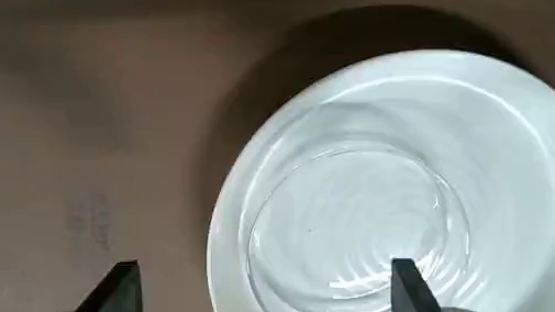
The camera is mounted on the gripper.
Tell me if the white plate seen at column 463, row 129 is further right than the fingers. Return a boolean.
true
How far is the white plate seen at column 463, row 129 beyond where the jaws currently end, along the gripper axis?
4.5 centimeters
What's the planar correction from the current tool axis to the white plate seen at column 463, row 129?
right: 8.7 centimeters, up: 4.3 centimeters
